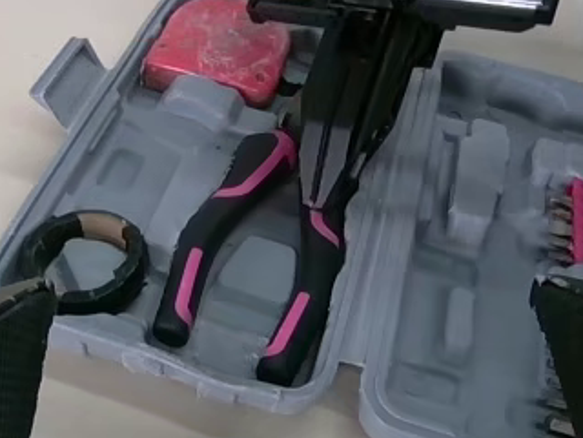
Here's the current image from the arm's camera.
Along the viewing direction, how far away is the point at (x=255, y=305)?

Maybe 25.5 cm.

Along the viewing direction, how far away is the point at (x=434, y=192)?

Maybe 29.1 cm.

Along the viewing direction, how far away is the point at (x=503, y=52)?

Maybe 38.4 cm.

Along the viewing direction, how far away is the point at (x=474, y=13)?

Maybe 23.9 cm.

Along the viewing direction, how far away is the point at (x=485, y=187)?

Maybe 29.2 cm.

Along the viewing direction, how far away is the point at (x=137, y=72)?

Maybe 31.9 cm.

